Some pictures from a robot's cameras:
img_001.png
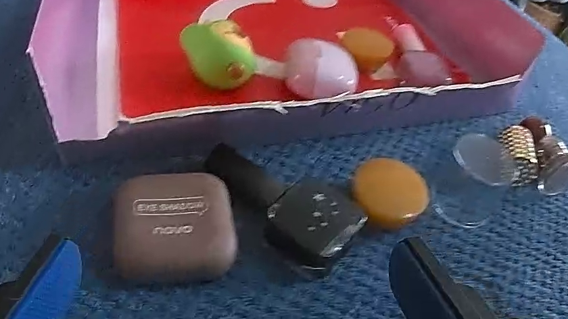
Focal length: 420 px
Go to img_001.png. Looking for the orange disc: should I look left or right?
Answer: right
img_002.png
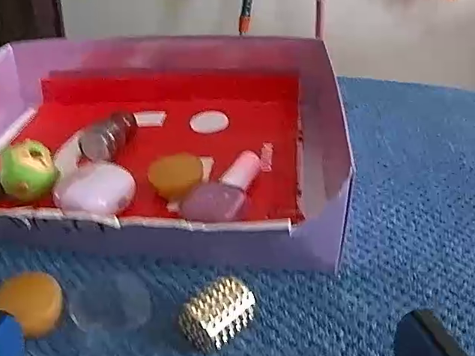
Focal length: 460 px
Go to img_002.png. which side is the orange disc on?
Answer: left
